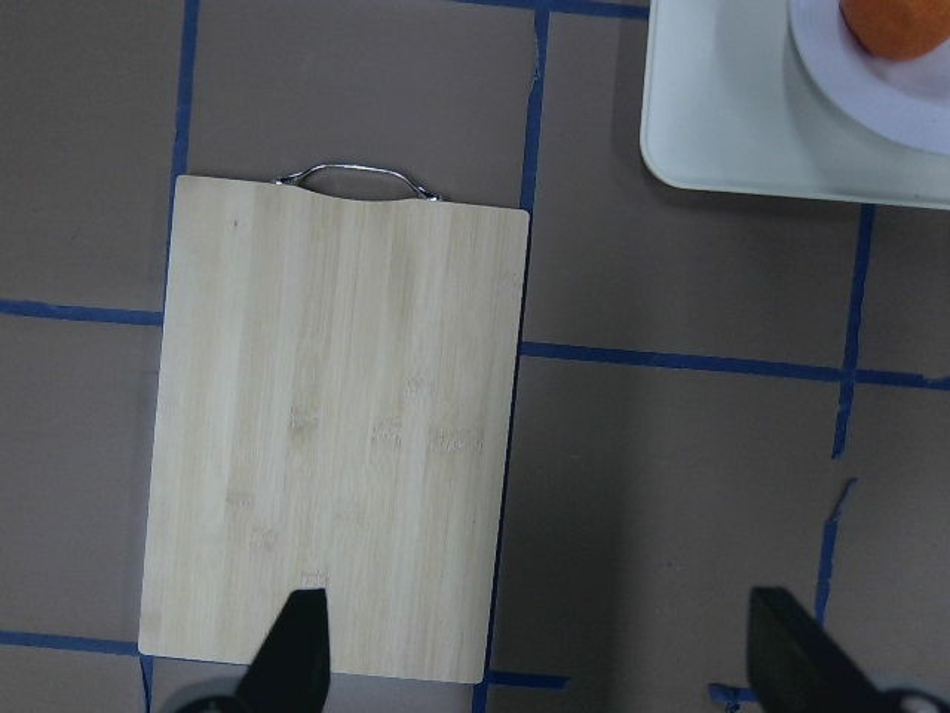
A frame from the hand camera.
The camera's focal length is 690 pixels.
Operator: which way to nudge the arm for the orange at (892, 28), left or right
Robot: right
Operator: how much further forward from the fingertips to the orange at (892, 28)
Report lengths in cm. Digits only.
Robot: 29.8
